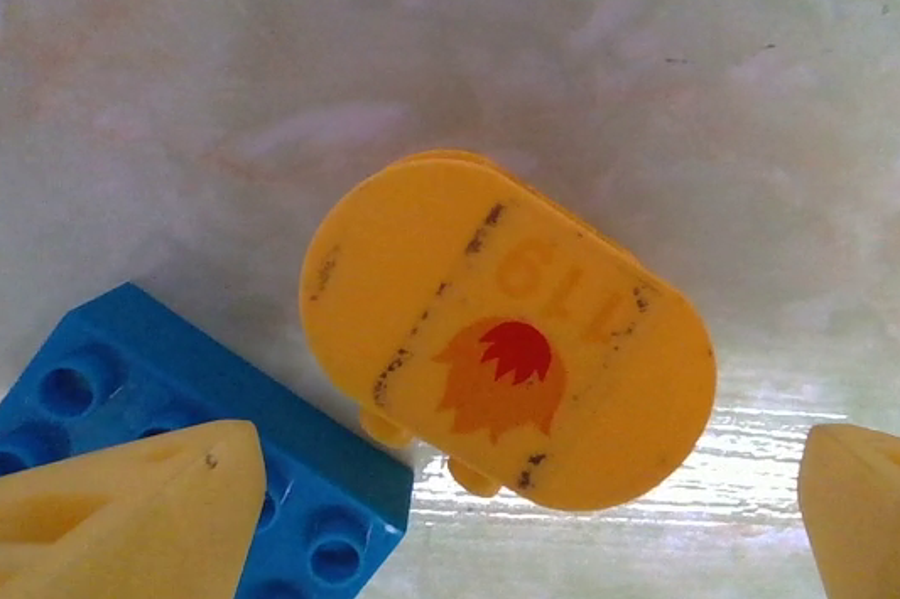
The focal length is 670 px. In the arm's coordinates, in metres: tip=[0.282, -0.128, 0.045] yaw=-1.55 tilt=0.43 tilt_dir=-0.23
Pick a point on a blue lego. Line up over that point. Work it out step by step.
Blue lego: at (125, 372)
Going straight down, the gripper lands at: (529, 414)
Offset right in the image ≈ -0.062 m
Offset up in the image ≈ 0.003 m
Image right, in the arm's axes = (cos(yaw), sin(yaw)) = (cos(-1.55), sin(-1.55)) = (0.021, -1.000)
Image up, in the arm's axes = (-sin(yaw), cos(yaw)) = (1.000, 0.021)
Move = offset right × image right + offset up × image up = -0.062 × (0.021, -1.000) + 0.003 × (1.000, 0.021) = (0.002, 0.062) m
Target = tip + move = (0.282, -0.128) + (0.002, 0.062) = (0.284, -0.066) m
Distance to move = √(0.002² + 0.062²) = 0.062 m
Lined up before moving (within 0.02 m)? 0.062 ≥ 0.02, so no
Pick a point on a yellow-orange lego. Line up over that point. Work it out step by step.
Yellow-orange lego: at (490, 329)
Going straight down, the gripper lands at: (529, 414)
Offset right in the image ≈ -0.006 m
Offset up in the image ≈ 0.013 m
Image right, in the arm's axes = (cos(yaw), sin(yaw)) = (cos(-1.55), sin(-1.55)) = (0.021, -1.000)
Image up, in the arm's axes = (-sin(yaw), cos(yaw)) = (1.000, 0.021)
Move = offset right × image right + offset up × image up = -0.006 × (0.021, -1.000) + 0.013 × (1.000, 0.021) = (0.013, 0.006) m
Target = tip + move = (0.282, -0.128) + (0.013, 0.006) = (0.295, -0.122) m
Distance to move = √(0.013² + 0.006²) = 0.014 m
Lined up before moving (within 0.02 m)? 0.014 < 0.02, so yes
